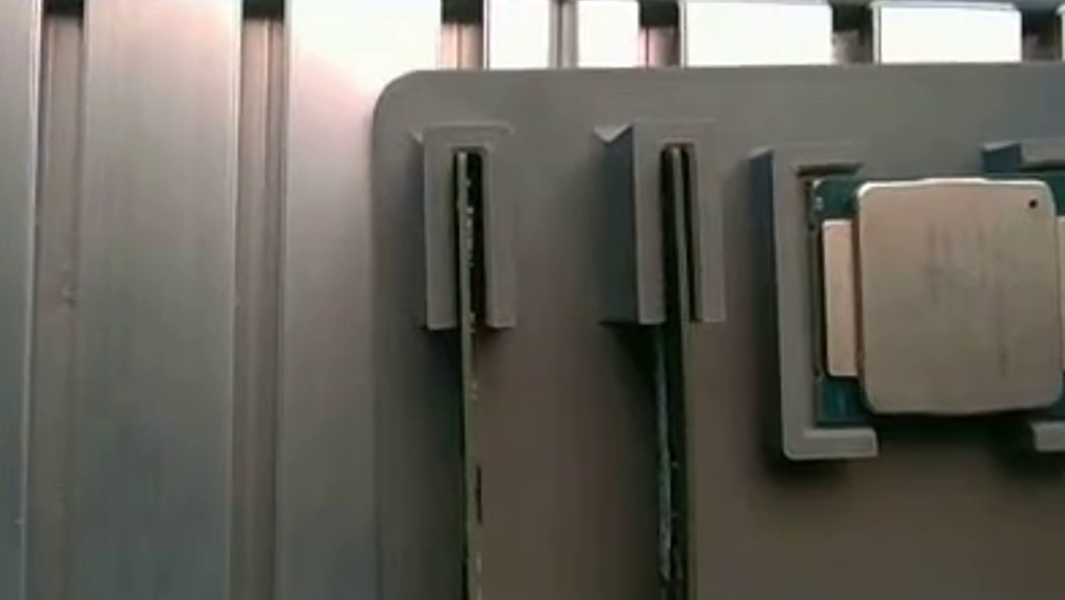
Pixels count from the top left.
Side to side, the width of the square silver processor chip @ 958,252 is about 3.8 cm.
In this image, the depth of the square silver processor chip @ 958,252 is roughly 19.3 cm.
